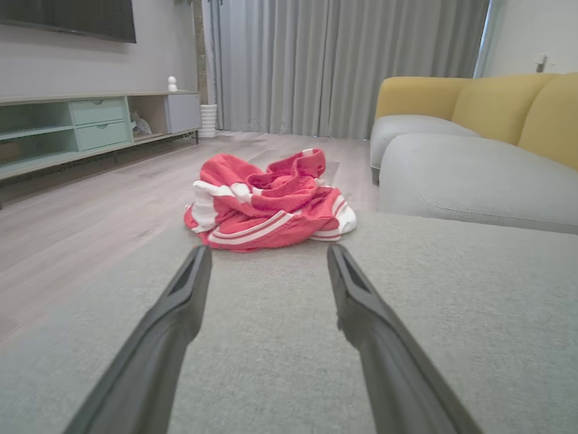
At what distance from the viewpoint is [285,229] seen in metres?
0.347

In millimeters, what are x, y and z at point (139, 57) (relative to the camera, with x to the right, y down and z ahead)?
(-1298, -1388, 2494)

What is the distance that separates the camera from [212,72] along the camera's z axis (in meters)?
3.743

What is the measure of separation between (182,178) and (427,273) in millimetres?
1828

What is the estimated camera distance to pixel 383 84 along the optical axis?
275.2 centimetres

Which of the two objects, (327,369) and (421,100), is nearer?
(327,369)

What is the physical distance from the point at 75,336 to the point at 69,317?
0.095 feet

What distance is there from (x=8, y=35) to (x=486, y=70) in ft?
11.947

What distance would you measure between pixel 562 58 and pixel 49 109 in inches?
116.93

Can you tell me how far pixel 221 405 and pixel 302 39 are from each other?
3883 millimetres

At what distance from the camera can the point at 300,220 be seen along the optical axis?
347mm

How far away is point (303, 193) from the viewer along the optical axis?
39.6 centimetres

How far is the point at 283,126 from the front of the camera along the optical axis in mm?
3795

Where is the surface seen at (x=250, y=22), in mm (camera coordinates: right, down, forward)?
(-455, -2270, 3467)

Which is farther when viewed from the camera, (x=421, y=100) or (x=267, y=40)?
(x=267, y=40)

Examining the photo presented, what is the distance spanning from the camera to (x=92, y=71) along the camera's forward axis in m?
2.068

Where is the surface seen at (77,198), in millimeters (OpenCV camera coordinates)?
(-1137, -104, 1496)

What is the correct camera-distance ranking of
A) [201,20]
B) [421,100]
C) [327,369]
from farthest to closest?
[201,20] > [421,100] > [327,369]

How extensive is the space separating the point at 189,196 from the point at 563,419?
160.9 cm

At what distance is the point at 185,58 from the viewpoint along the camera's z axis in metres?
3.132

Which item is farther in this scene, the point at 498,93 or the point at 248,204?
the point at 498,93

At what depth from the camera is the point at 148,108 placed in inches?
97.38

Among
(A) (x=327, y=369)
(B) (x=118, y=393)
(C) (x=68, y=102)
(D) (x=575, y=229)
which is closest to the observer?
(B) (x=118, y=393)
